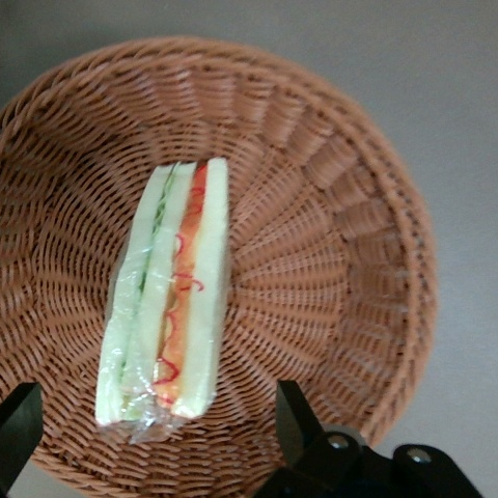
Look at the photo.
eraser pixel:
Not in the image.
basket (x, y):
(333, 250)
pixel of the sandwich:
(168, 296)
